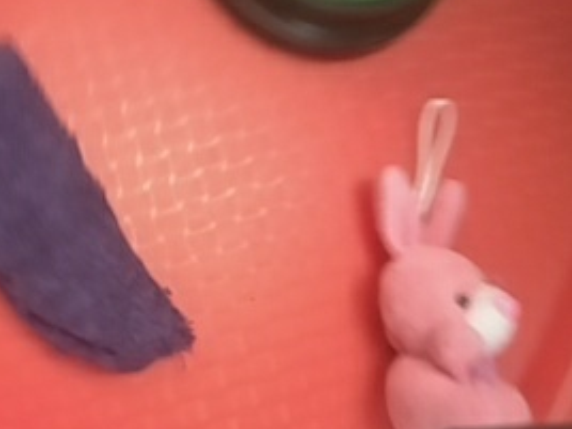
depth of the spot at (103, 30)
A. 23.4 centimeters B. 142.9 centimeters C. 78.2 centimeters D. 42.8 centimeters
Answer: A
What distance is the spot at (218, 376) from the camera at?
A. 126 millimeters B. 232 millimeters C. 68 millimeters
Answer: B
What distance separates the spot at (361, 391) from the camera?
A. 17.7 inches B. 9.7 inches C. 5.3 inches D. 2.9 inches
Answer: B
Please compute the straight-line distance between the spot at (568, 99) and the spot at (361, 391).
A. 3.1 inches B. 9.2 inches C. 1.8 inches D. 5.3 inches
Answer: D
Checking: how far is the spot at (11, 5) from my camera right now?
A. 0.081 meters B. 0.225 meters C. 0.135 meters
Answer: B
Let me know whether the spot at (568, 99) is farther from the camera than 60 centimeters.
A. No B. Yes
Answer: A
